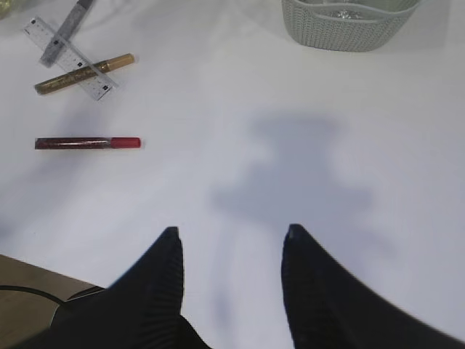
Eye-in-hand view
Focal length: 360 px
Q: Relative to the gold glue pen at (78,75), is steering to the right a move away from or toward it?
A: away from
Q: Suppose the image is cut in two down the middle and only the left piece is saved. Is the gold glue pen at (78,75) in the saved piece?
A: yes
